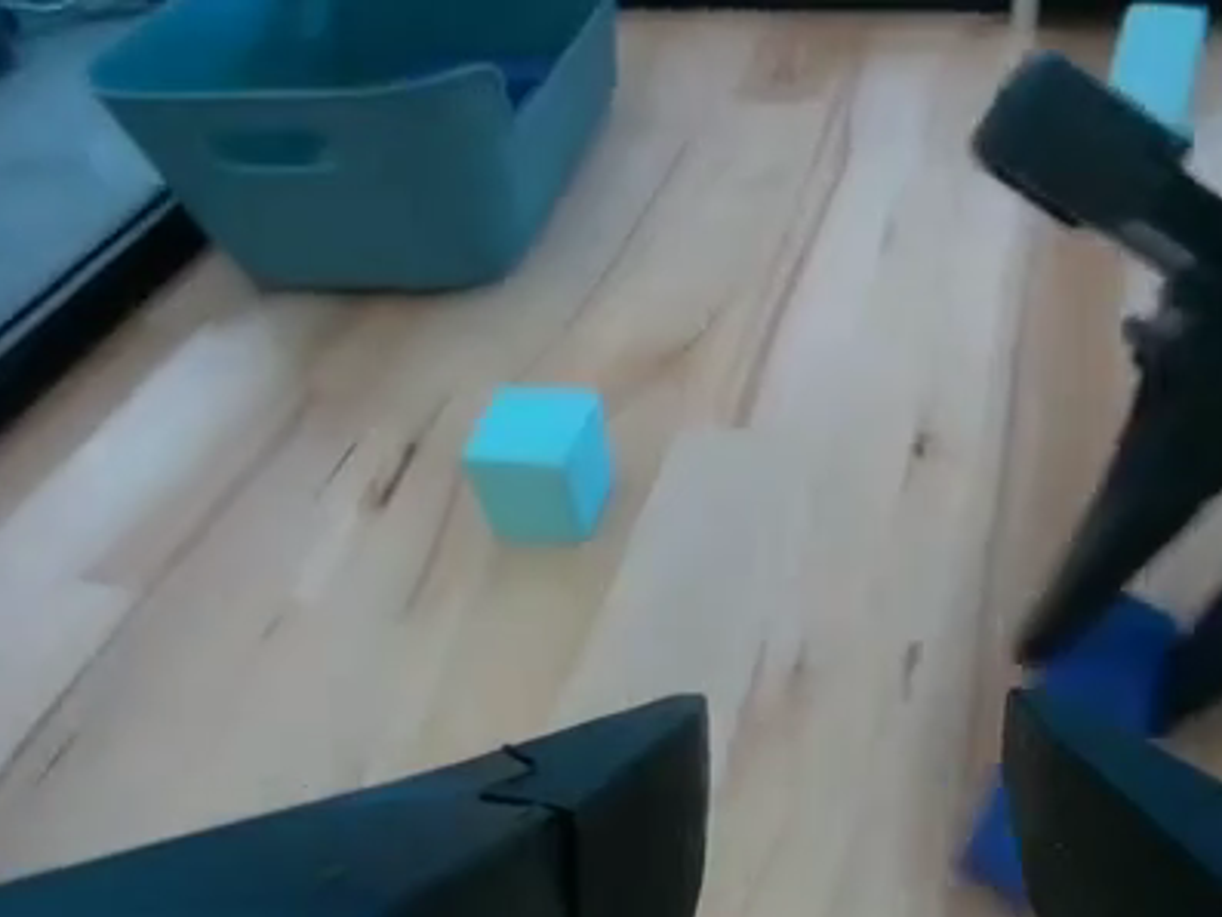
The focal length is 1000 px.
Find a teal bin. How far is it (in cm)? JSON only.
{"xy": [364, 127], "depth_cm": 30.4}
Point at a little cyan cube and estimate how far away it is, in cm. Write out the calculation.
Position in the image: (537, 456)
Edges: (538, 389), (538, 543)
Apparent span = 543 - 389 = 154 px
Real span ≈ 4.2 cm
Depth = focal length · real span / apparent span = 1000 · 4.2 / 154 = 27.3 cm
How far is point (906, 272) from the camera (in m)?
0.351
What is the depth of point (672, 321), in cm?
34.3
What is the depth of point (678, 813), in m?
0.088
